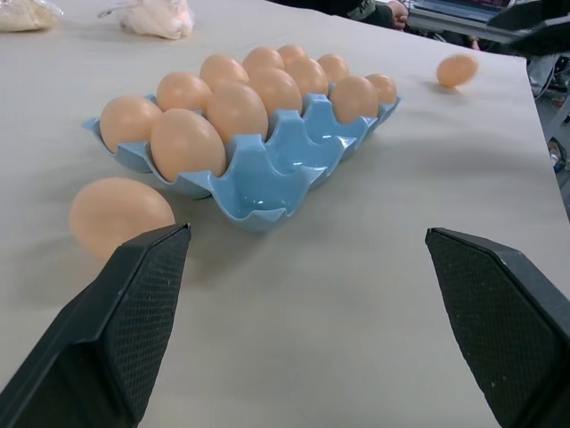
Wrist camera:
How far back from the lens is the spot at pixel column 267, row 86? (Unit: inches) approximately 9.9 inches
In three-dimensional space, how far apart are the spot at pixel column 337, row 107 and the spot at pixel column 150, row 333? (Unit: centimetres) approximately 24.7 centimetres
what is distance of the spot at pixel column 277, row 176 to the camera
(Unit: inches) approximately 8.2 inches
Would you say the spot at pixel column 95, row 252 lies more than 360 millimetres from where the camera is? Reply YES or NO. NO
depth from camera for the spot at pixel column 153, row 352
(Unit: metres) approximately 0.075 metres
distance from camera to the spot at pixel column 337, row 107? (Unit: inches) approximately 11.1 inches
